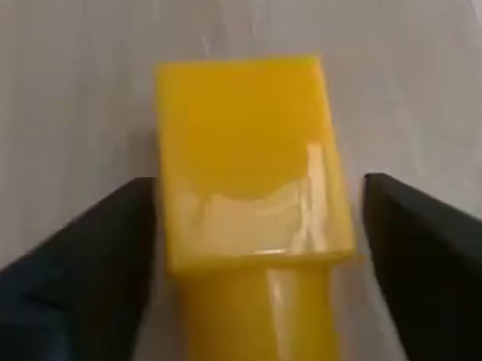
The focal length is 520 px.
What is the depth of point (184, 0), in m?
0.140
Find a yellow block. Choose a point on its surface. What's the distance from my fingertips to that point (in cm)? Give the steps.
Where the fingertips would meet: pixel (257, 199), depth: about 10.9 cm
Yellow block: pixel (258, 226), depth: about 8.4 cm
Ahead = object depth - fingertip depth = 8.4 - 10.9 = -2.5 cm
Right of the fingertips: about -0.2 cm
Down from the fingertips: about 0.0 cm
Total distance = sqrt(ahead^2 + right^2 + down^2) = sqrt((-2.5)^2 + (-0.2)^2 + 0.0^2) = 2.5 cm
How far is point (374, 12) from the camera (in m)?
0.142
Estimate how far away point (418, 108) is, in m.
0.130
